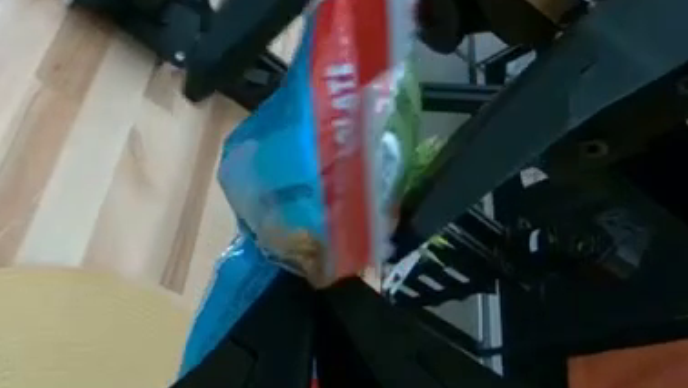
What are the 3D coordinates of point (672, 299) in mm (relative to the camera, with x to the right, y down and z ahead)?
(1020, 331, 1999)

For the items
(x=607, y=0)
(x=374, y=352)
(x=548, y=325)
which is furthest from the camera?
(x=548, y=325)

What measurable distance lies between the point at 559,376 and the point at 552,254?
1502 mm

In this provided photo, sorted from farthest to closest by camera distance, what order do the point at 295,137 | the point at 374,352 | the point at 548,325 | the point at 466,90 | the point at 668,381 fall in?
the point at 548,325, the point at 668,381, the point at 466,90, the point at 295,137, the point at 374,352

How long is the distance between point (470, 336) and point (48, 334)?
6.867ft

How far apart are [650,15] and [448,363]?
8.3 centimetres

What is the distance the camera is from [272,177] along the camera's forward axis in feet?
0.320

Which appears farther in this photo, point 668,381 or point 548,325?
point 548,325

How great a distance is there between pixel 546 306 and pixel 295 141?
2.357 metres

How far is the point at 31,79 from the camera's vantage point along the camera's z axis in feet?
1.402

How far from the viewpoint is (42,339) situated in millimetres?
365

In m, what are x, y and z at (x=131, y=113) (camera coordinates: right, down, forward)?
(-0.182, -0.069, 0.487)

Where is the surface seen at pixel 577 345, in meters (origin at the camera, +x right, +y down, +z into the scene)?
(0.788, 0.516, 2.137)

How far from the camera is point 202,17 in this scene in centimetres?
53.4

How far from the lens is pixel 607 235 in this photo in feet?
2.487

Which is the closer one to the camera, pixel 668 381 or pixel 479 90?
pixel 479 90

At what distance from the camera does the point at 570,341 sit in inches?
85.26

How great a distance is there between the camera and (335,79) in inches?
3.83

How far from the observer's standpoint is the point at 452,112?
0.571m

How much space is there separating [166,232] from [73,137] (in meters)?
0.105

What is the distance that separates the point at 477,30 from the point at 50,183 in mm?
349

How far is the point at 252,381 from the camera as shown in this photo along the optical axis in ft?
0.206

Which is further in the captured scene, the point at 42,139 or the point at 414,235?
the point at 42,139
